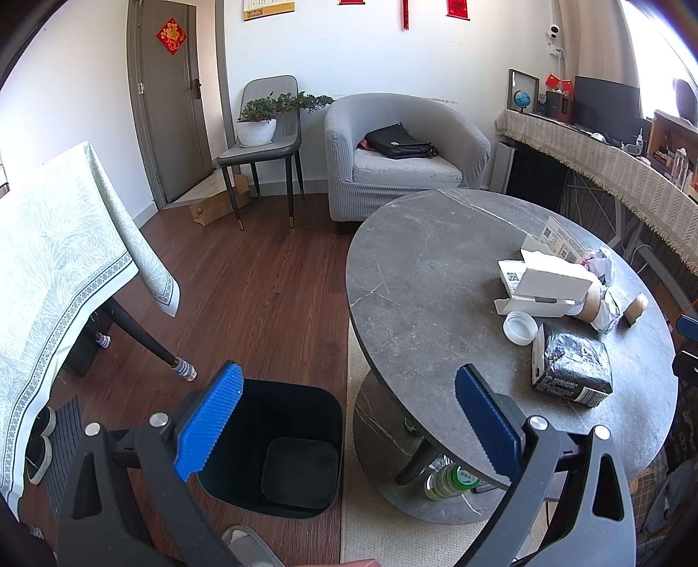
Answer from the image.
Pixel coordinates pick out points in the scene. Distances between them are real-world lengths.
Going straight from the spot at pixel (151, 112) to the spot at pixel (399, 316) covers 2446 mm.
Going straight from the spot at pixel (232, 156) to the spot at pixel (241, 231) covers 427 mm.
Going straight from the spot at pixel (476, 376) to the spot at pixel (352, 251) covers 205 mm.
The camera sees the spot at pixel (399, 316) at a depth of 209 mm.
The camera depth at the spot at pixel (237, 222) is 1471 mm.
